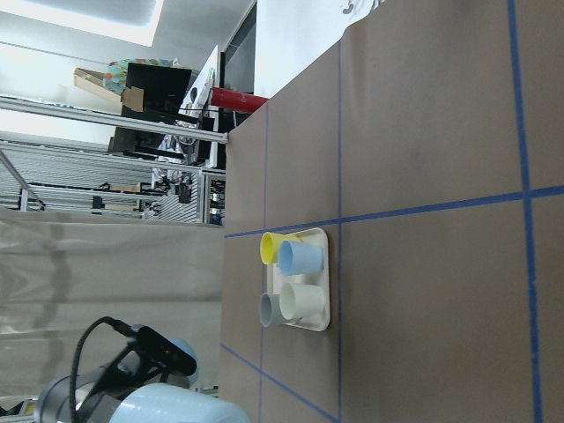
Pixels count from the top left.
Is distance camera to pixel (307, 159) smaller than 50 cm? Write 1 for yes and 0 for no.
0
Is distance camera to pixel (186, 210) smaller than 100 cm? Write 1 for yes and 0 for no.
0
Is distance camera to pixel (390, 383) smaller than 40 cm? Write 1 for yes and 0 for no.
0
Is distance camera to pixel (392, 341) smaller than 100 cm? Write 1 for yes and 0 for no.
1
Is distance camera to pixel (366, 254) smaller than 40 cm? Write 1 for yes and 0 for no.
0
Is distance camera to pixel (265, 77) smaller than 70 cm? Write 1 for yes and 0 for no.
0
